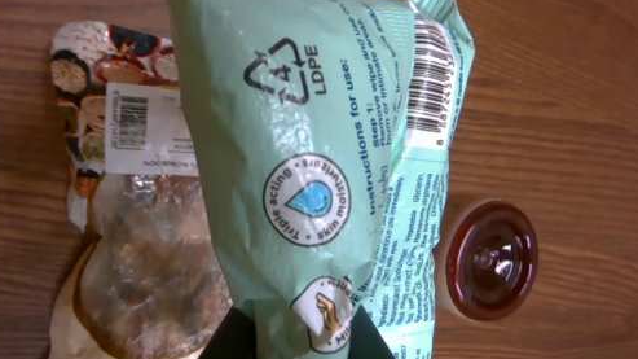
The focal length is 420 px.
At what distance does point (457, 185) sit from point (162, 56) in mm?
228

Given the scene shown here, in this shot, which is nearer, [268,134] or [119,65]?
[268,134]

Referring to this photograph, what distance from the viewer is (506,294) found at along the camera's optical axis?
0.230 meters

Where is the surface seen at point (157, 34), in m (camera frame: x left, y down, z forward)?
(0.087, -0.078, 0.219)

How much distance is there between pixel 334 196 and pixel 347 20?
0.033 metres

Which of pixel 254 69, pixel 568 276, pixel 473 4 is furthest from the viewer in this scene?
pixel 568 276

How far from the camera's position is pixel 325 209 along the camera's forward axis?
0.069 metres

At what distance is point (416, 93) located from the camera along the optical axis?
0.341 ft

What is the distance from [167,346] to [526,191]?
0.974ft

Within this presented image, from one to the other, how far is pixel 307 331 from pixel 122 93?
6.27 inches

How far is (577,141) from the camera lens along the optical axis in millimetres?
381

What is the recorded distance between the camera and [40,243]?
0.201m

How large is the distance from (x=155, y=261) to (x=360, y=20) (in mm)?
163

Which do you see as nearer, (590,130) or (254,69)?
(254,69)

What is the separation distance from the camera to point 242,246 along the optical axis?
6.9 centimetres

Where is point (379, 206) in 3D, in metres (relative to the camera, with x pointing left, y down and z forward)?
(-0.011, 0.005, 0.078)

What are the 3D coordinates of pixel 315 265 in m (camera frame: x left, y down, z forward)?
(0.001, 0.014, 0.068)

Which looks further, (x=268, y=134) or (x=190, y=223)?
(x=190, y=223)

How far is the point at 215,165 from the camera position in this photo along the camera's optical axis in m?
0.070

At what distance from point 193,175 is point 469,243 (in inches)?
5.53

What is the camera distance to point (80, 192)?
187 millimetres

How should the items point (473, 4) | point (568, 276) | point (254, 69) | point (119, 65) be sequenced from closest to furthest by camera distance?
1. point (254, 69)
2. point (119, 65)
3. point (473, 4)
4. point (568, 276)

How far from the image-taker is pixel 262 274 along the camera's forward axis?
6.8 centimetres
